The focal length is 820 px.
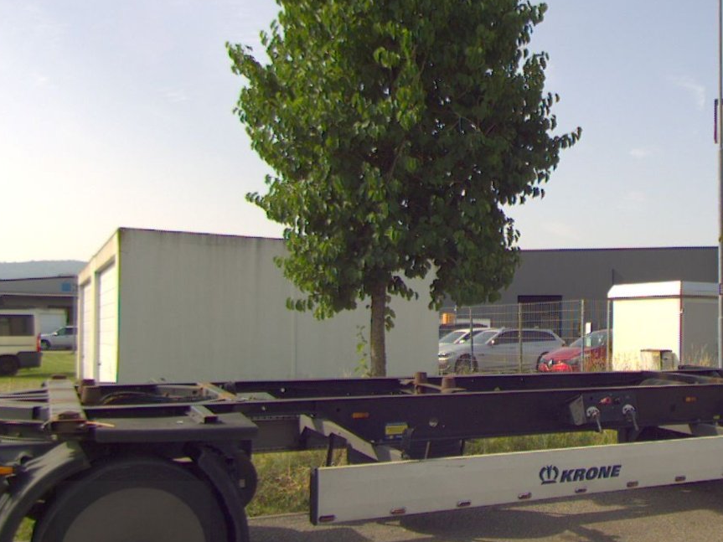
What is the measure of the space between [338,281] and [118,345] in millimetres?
7590

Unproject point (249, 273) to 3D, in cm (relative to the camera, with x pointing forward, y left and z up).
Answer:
(1541, 198, -6)

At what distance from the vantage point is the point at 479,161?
761cm

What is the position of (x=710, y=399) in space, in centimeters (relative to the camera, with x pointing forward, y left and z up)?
(595, -265, -93)

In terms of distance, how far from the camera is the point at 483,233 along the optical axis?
827cm

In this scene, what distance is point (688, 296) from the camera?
15726mm

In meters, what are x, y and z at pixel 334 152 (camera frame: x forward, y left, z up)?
(7.69, 0.22, 1.02)

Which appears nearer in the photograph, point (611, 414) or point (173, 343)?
point (611, 414)

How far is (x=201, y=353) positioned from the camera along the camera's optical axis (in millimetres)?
15037

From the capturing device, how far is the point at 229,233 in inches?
604

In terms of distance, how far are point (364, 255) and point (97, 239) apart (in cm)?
1094

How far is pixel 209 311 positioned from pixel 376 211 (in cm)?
831

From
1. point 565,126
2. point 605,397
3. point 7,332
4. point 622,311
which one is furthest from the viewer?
point 7,332

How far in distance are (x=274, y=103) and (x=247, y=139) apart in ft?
4.82

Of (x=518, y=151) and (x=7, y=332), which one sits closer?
(x=518, y=151)

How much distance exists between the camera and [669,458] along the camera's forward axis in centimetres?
532

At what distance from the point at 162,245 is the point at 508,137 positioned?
8.24 m

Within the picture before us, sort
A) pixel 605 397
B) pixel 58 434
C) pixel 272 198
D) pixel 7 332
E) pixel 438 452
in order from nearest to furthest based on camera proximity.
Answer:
pixel 58 434
pixel 605 397
pixel 438 452
pixel 272 198
pixel 7 332

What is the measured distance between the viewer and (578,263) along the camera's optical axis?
6970cm

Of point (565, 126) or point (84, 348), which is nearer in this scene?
point (565, 126)

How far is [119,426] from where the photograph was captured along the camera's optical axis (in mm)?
4080

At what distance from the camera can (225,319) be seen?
49.9ft

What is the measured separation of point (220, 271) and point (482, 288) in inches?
330
